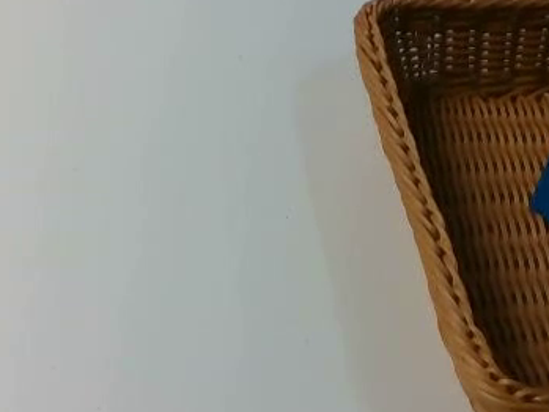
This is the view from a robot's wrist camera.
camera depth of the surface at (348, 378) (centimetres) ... 46.9
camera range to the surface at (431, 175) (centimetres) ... 56.0
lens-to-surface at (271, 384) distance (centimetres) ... 46.3
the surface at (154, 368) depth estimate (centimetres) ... 46.3
